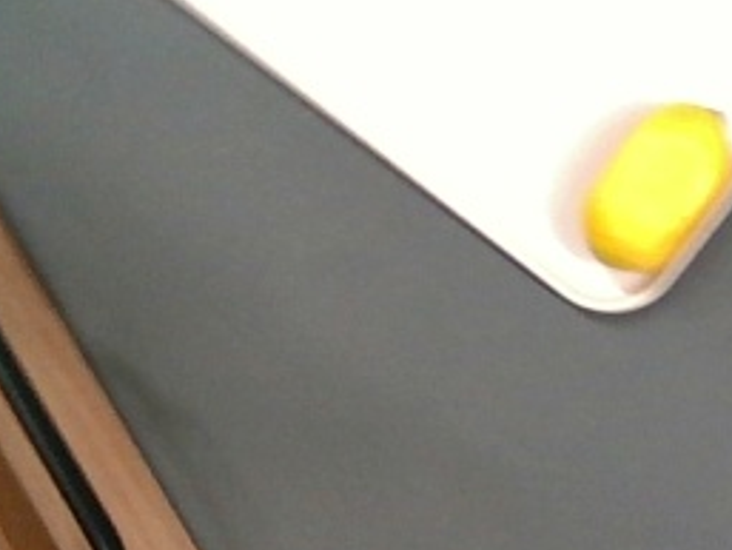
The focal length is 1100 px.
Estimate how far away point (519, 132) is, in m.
0.526
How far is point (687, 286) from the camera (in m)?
0.527
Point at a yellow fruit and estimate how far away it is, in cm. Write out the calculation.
Pixel: (665, 175)
Opposite edges: (606, 259), (712, 111)
Size in pixels = sqrt((712 - 606)^2 + (259 - 111)^2) = 182 px
Real size: about 8.1 cm
Distance from the camera = focal length * real size / size in pixels = 1100 * 8.1 / 182 = 49.0 cm
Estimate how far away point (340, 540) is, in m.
0.560
